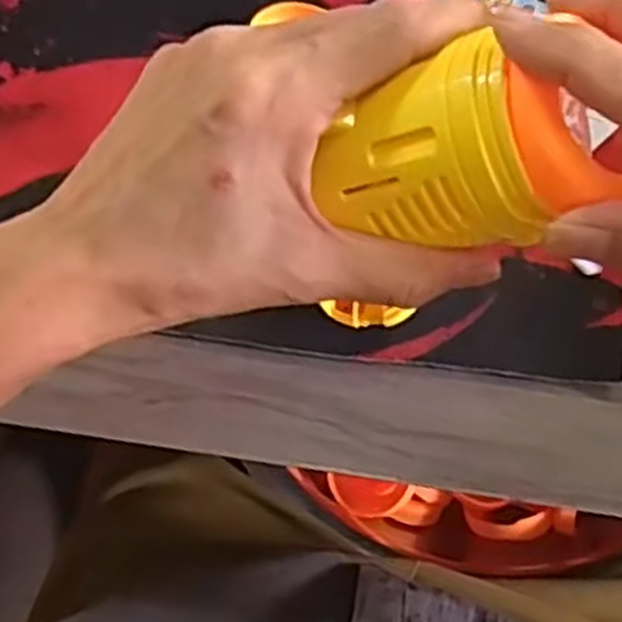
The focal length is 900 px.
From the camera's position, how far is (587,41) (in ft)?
0.667

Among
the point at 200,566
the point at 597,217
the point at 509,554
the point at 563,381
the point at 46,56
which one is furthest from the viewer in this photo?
the point at 509,554

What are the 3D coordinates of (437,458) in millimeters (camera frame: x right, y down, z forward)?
(52, 60, 366)

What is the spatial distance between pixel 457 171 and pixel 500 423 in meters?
0.160

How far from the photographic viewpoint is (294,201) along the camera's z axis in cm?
24.7

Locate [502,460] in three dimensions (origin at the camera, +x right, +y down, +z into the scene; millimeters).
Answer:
(78, 61, 364)

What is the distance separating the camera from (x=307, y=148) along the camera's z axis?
240mm

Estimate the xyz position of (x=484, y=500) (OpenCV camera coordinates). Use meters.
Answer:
(0.112, 0.122, 0.576)

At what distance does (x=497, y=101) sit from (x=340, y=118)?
46 mm

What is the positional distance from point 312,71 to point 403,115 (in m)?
0.027

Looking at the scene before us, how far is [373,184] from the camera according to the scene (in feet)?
0.813

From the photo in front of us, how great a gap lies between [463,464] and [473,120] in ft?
0.592

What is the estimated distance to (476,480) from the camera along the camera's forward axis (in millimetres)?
366

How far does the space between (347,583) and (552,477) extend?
124 mm

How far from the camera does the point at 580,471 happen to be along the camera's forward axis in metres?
0.358

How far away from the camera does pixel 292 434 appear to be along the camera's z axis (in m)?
0.377

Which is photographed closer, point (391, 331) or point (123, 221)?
point (123, 221)

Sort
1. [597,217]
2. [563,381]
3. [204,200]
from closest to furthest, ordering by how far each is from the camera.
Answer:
1. [597,217]
2. [204,200]
3. [563,381]

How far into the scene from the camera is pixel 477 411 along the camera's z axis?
0.364 m

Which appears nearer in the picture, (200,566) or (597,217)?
(597,217)

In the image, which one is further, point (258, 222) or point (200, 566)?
point (200, 566)

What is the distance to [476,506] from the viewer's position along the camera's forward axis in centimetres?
57.6

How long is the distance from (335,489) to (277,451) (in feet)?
0.614
